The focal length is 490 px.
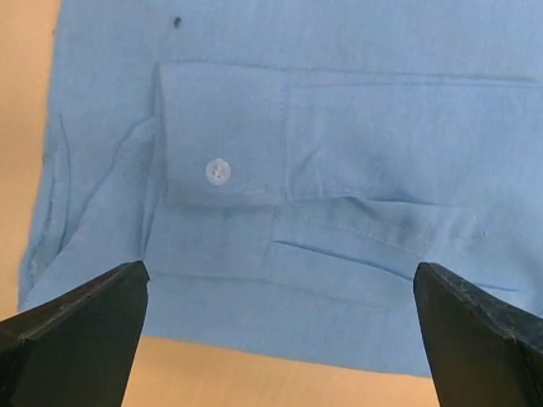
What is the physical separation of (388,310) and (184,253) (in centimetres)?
11.0

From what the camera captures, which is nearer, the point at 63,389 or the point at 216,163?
the point at 63,389

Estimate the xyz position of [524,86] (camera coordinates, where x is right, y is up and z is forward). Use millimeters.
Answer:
(128, 59, 242)

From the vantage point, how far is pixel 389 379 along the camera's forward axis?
0.27m

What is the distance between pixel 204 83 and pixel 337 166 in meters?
0.07

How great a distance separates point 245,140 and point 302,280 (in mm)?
75

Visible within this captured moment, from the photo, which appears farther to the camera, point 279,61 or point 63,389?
point 279,61

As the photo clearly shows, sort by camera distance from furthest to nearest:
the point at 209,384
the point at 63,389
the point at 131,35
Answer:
1. the point at 209,384
2. the point at 131,35
3. the point at 63,389

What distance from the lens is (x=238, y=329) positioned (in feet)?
0.82

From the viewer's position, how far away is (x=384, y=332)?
0.26 meters

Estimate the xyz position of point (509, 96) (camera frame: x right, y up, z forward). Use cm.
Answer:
(11.9, 5.3, 24.0)

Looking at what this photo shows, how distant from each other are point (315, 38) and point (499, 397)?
0.18m

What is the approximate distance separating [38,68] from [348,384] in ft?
0.72

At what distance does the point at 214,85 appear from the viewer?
0.22m

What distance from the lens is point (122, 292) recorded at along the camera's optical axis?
0.437ft

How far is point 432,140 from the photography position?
0.23 metres

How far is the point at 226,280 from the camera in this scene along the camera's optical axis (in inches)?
9.54

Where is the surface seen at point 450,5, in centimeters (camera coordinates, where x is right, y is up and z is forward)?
(8.6, 9.5, 23.4)

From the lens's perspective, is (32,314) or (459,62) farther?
(459,62)

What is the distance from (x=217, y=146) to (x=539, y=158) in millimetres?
160

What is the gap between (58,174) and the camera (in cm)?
22.5

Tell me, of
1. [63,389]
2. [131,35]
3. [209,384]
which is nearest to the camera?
[63,389]

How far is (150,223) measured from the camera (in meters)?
0.23
